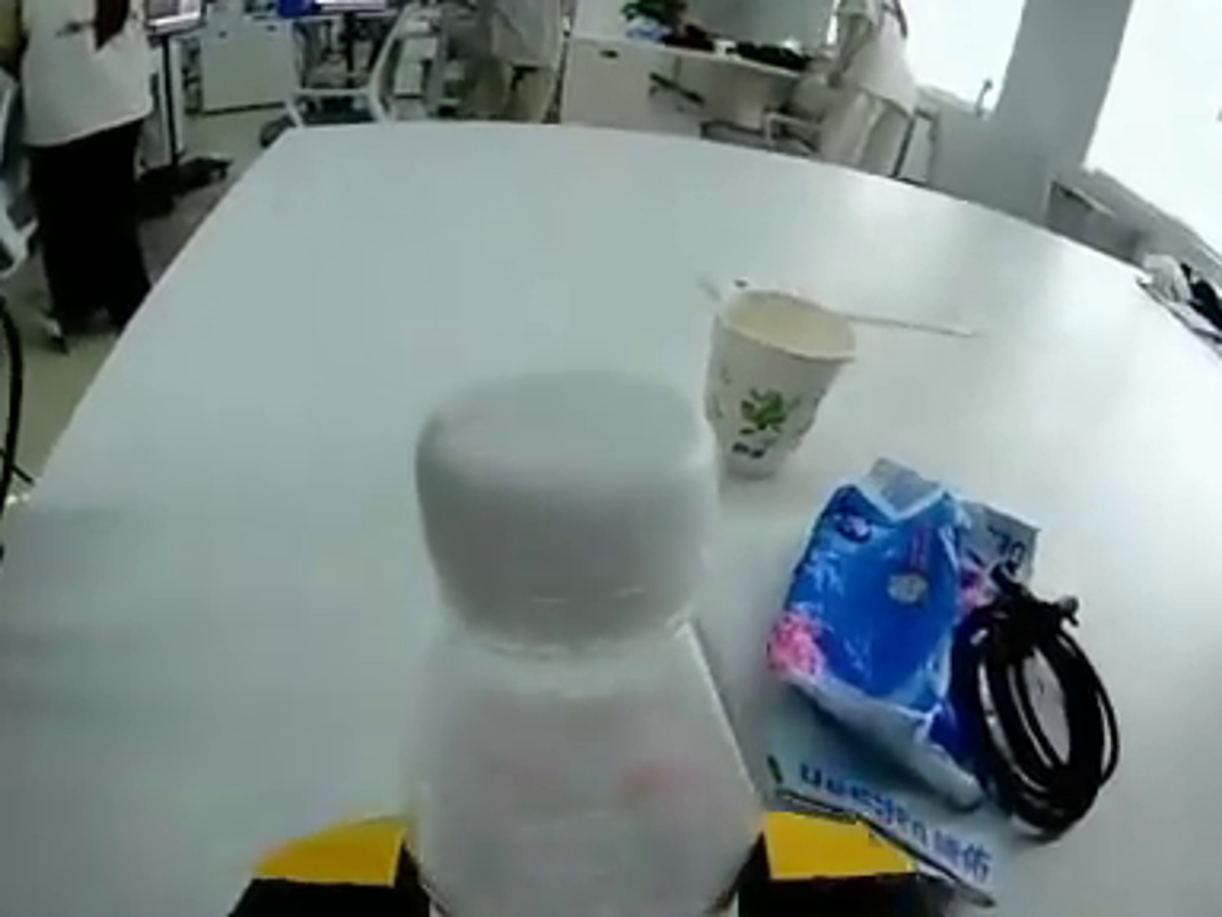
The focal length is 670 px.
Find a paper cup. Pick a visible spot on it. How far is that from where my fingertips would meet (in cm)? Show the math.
Where the fingertips would meet: pixel (572, 785), depth ≈ 12.4 cm
Paper cup: pixel (765, 355), depth ≈ 28.8 cm
Ahead = object depth - fingertip depth = 28.8 - 12.4 = 16.4 cm
Right of the fingertips ≈ 8.4 cm
Down from the fingertips ≈ -12.7 cm
Total distance = sqrt(ahead^2 + right^2 + down^2) = sqrt(16.4^2 + 8.4^2 + (-12.7)^2) = 22.4 cm
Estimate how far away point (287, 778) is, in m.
0.20
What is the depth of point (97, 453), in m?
0.30
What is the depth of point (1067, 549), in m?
0.34
